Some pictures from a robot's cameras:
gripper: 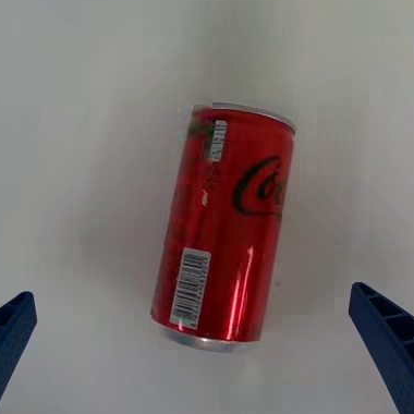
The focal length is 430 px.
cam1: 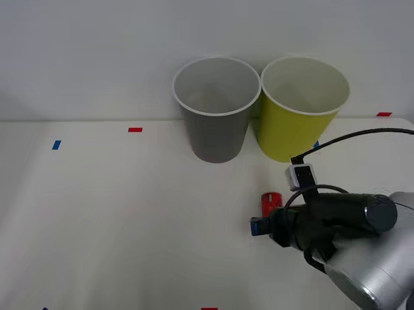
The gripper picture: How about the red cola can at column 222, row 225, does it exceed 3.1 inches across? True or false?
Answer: False
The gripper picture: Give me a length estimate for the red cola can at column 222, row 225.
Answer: 4.1 inches
